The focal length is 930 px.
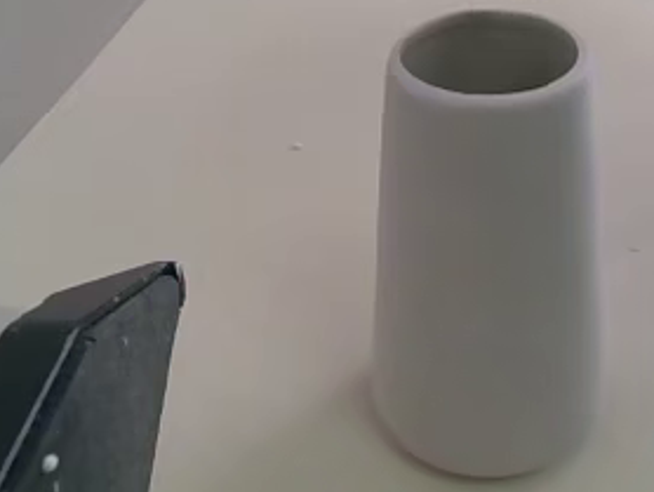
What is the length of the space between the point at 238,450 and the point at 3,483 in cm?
26.9

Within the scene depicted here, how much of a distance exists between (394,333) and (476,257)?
0.143 ft

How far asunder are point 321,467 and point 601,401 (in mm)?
100

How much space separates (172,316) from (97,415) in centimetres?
2.4

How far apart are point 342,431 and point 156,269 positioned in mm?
239

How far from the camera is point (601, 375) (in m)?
0.304

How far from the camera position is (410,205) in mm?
256

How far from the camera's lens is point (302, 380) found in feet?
1.139

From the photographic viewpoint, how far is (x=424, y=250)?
0.261m

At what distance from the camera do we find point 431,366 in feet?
0.925

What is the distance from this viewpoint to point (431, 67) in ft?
0.886

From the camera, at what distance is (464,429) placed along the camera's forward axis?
0.957ft

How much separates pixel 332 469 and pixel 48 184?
0.754 ft

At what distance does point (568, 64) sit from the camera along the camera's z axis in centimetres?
24.8

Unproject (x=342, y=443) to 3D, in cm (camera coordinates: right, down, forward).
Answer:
(0.6, 6.8, 32.3)

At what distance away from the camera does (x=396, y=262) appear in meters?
0.271

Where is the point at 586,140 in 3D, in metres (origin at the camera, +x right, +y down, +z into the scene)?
(0.071, -0.029, 0.249)

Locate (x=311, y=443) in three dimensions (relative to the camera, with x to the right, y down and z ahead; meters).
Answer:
(-0.005, 0.069, 0.325)
